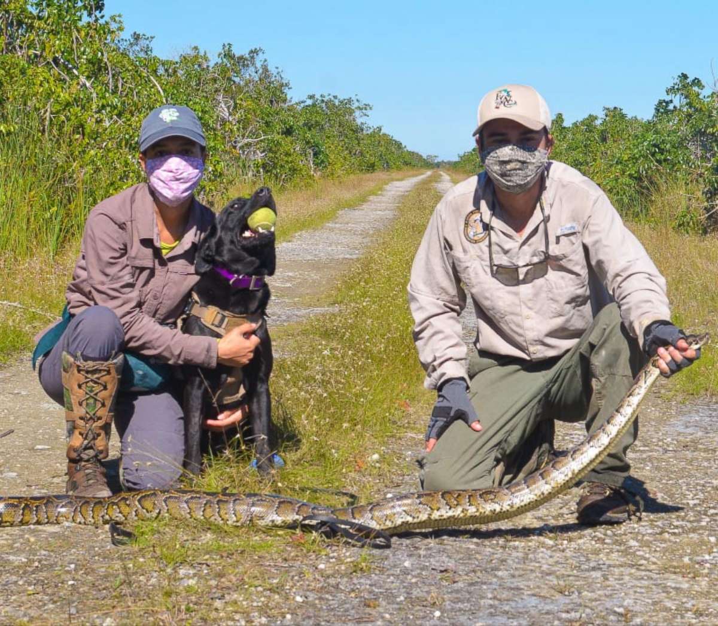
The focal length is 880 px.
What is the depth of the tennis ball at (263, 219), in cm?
405.1
